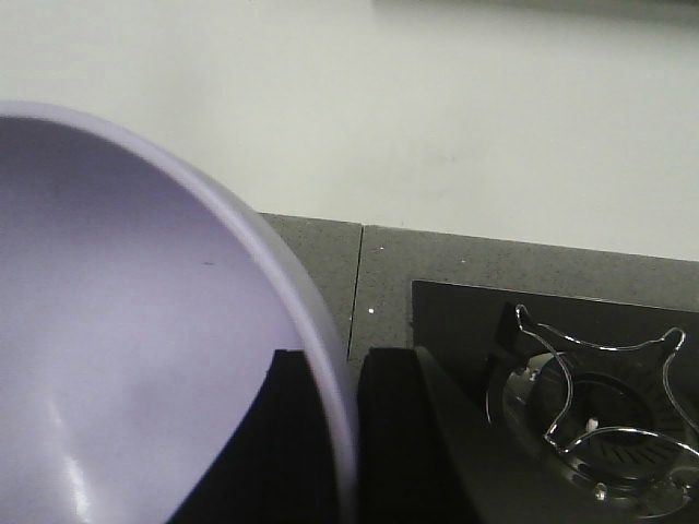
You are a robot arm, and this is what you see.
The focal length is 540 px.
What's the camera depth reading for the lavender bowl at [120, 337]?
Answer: Estimated at 16.6 centimeters.
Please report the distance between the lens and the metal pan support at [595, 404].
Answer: The camera is 44.1 centimeters from the metal pan support at [595, 404].
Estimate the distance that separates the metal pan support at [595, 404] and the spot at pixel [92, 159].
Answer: Close to 43.5 centimeters.
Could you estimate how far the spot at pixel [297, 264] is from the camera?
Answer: The spot at pixel [297, 264] sits about 10.3 centimeters away.
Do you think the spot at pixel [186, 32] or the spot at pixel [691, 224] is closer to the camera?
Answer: It's the spot at pixel [186, 32].
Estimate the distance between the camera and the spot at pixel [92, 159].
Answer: Close to 12.5 centimeters.
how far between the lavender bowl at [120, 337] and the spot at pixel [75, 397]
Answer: Around 2.4 centimeters, point to point.
